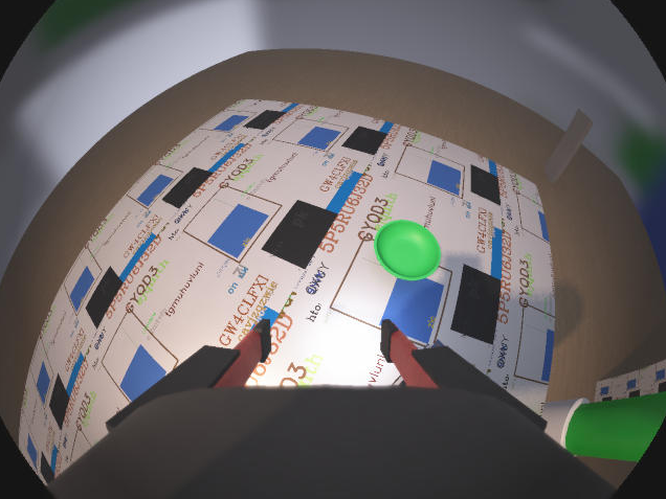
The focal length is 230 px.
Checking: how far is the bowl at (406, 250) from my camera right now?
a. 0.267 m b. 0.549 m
a. 0.267 m
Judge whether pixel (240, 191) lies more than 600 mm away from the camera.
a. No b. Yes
a. No
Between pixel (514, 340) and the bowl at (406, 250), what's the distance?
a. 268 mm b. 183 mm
b. 183 mm
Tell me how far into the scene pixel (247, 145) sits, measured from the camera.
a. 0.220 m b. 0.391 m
b. 0.391 m
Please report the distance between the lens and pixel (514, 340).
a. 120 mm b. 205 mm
b. 205 mm
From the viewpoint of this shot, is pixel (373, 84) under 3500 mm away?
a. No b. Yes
b. Yes
